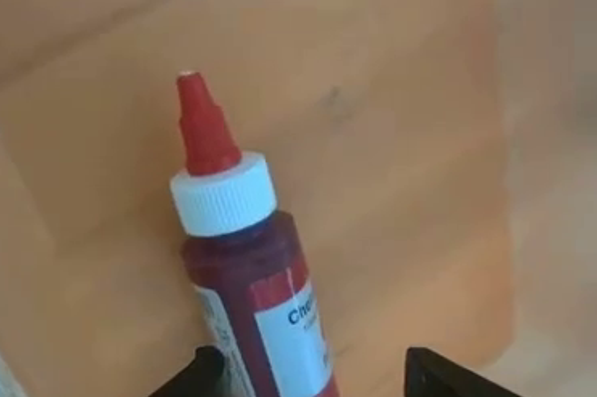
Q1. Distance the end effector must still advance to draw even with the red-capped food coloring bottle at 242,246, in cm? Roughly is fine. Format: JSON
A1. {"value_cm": 4}

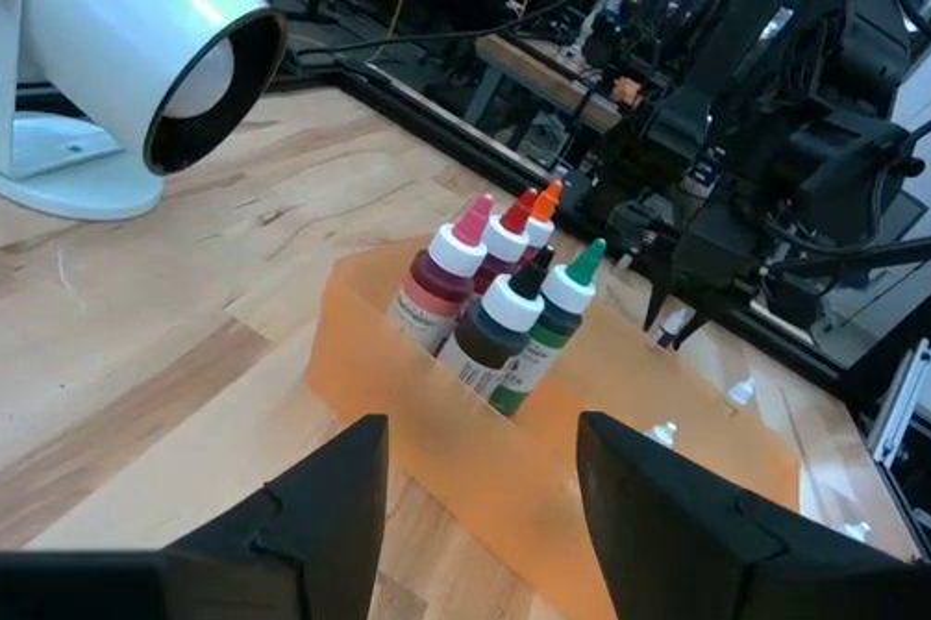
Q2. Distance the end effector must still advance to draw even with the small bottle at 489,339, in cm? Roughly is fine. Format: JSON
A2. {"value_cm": 19}

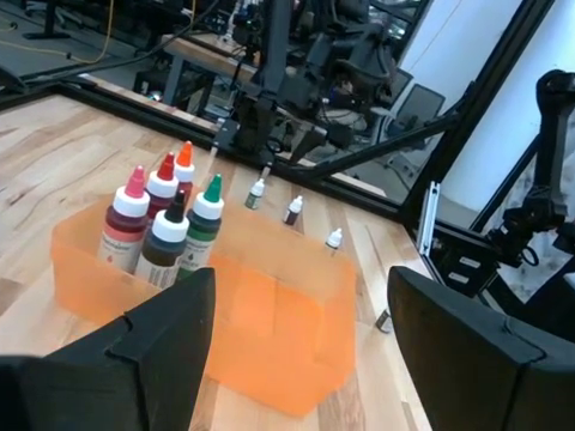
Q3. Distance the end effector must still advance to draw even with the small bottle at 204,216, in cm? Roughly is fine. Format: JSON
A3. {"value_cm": 25}

